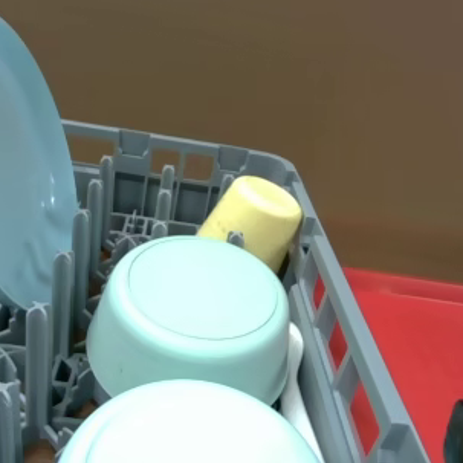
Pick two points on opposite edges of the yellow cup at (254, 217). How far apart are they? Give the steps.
Physical size ≈ 5.9 cm
Endpoints: (218, 201), (293, 236)
Size in pixels = √((293 − 218)² + (236 − 201)²) = 83 px
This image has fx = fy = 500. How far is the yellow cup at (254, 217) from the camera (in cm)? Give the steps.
Distance from the camera = focal length × physical size / size in pixels = 500 × 5.9 / 83 = 35.5 cm
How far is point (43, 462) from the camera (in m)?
0.264
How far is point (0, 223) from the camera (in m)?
0.307
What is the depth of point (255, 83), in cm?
56.1
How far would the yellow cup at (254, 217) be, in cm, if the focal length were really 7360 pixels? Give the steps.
Distance from the camera = focal length × physical size / size in pixels = 7360 × 5.9 / 83 = 523.2 cm
